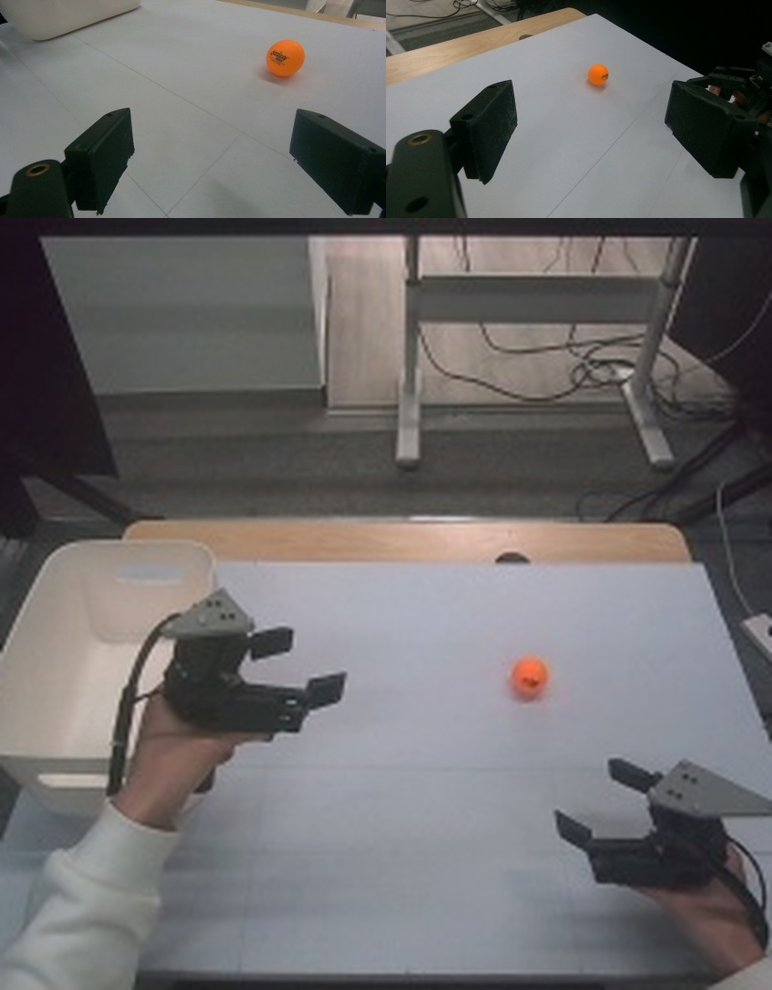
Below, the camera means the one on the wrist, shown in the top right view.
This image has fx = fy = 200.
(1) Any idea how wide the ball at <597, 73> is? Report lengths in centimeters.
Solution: 3.9 centimeters
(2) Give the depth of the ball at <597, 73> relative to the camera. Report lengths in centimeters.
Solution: 36.6 centimeters
